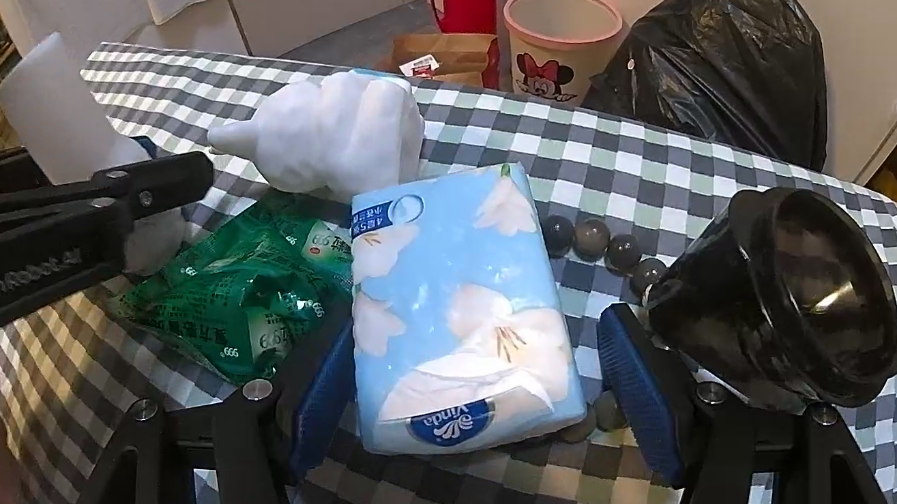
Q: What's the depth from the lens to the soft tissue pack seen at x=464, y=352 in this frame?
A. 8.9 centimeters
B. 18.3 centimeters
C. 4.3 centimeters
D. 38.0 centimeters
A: A
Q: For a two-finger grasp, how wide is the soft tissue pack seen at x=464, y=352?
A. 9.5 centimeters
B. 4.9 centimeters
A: B
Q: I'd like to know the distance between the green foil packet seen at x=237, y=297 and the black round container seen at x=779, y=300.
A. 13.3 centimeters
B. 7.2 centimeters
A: A
